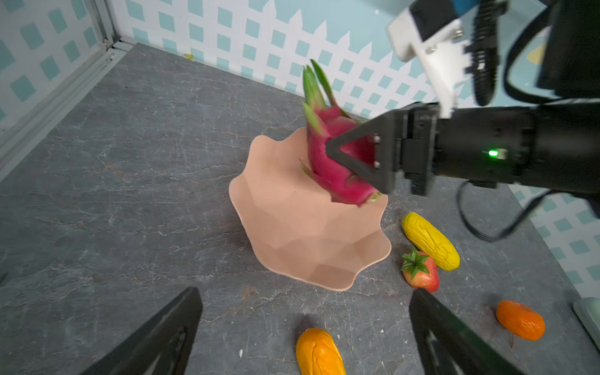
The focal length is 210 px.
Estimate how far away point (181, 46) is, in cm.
49.9
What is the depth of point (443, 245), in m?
0.38
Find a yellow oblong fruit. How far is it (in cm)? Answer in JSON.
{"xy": [423, 235], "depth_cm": 38.6}
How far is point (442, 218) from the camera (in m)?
0.49
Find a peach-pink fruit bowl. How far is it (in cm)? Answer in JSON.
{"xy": [317, 240], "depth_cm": 33.6}
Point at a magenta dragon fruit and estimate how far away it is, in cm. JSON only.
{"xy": [330, 121], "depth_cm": 24.6}
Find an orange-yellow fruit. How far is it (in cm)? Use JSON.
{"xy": [519, 319], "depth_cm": 35.2}
